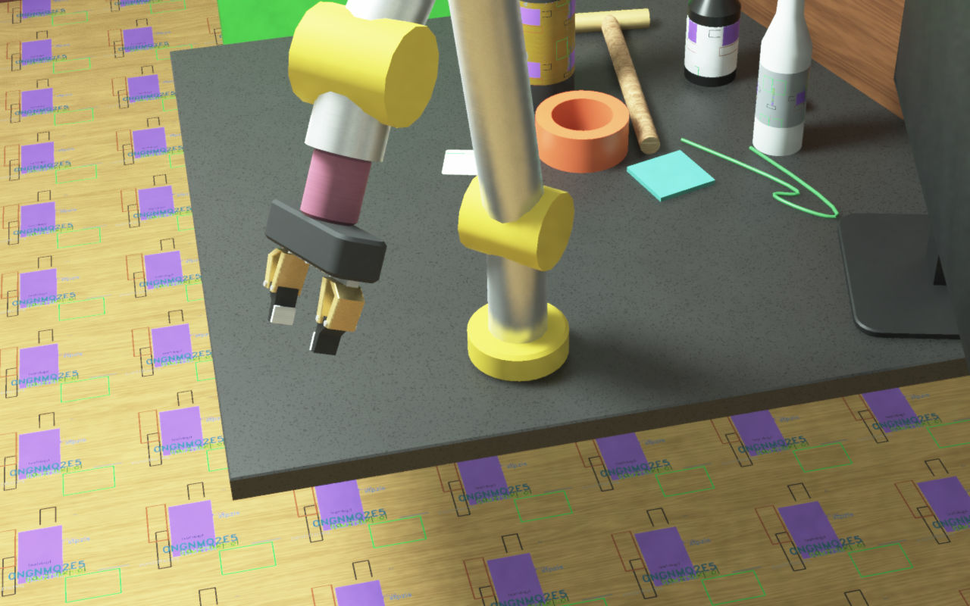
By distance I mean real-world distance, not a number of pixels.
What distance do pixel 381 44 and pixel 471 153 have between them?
802 millimetres

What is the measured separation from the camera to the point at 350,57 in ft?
4.039

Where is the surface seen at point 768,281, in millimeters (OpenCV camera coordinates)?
(313, -24, 1804)

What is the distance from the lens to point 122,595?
2.432 m

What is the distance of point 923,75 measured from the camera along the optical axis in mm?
1802

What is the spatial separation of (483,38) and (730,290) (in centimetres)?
51.5

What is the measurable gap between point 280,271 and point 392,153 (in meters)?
0.724

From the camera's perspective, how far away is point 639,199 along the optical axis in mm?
1937

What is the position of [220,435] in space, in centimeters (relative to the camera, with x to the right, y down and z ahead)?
(-43.8, 22.0, 270.6)

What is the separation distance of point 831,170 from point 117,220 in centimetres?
167.9

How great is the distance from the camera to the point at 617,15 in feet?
7.379

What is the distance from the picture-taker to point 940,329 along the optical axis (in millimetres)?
1715

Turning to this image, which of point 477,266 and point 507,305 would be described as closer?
point 507,305

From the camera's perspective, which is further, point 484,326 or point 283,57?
point 283,57

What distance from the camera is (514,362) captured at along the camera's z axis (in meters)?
1.660

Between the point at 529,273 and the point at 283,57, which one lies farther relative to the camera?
the point at 283,57

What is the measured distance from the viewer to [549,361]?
1.672 metres
